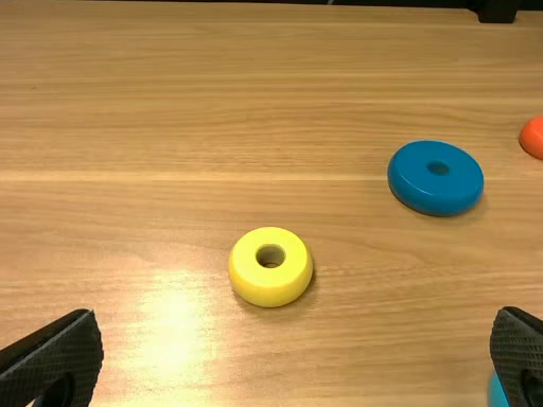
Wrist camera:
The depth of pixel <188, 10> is 53.7 centimetres.
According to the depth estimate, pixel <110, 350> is 21.7 centimetres from the camera.
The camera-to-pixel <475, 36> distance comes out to 48.8 centimetres.
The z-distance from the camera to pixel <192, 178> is 30.9 centimetres.
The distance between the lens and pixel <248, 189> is 30.1 centimetres.
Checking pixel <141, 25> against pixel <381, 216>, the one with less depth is pixel <381, 216>.
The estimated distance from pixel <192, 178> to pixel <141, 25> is 29.2 centimetres.
